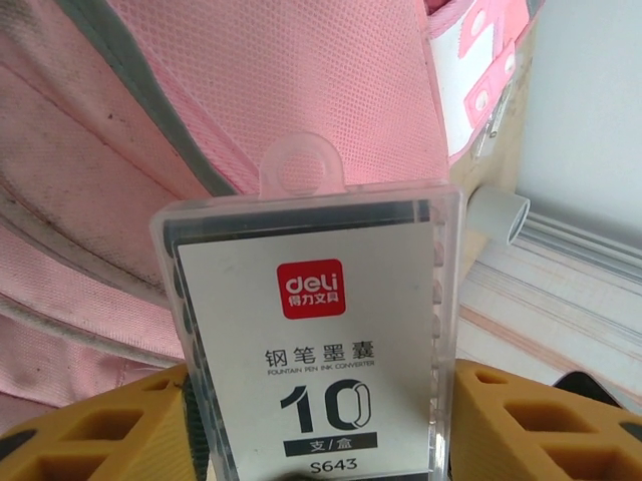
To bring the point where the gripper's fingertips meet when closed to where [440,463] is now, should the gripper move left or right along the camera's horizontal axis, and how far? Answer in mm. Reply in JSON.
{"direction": "right", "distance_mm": 28}

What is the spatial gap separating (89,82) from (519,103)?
0.654 metres

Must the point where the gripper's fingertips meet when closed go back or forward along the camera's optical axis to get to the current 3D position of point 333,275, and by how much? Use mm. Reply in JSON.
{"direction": "back", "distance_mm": 22}

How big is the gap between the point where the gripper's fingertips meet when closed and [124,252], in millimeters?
65

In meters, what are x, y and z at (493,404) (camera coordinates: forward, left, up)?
(0.069, -0.031, -0.030)

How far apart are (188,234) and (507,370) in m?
0.803

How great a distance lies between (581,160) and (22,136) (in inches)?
33.26

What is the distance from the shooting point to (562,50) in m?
0.576

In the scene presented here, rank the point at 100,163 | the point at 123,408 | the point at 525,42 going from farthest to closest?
the point at 525,42, the point at 100,163, the point at 123,408

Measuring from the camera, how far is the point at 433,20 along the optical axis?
0.176 meters

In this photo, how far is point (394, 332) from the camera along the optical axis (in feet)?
0.252

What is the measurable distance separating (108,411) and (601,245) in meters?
0.937

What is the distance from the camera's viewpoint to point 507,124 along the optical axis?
0.597 m

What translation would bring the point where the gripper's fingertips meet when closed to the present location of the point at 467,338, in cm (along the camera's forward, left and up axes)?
(68.8, -30.2, -16.7)

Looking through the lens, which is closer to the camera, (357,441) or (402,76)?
(357,441)

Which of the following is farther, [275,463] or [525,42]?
[525,42]

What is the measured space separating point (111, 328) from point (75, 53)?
87 millimetres

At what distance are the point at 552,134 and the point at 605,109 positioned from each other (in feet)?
0.338

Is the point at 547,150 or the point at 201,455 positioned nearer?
the point at 201,455

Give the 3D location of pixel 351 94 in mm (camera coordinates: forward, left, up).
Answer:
(147, -13, 54)

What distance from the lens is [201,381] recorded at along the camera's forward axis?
80 millimetres

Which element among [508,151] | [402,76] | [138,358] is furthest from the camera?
[508,151]

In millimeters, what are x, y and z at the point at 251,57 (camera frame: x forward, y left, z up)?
(109, 18, 50)

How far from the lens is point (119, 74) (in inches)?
3.35

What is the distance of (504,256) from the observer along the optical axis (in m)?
0.842

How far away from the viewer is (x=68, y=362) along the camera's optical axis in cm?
13.1

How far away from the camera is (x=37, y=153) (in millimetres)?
85
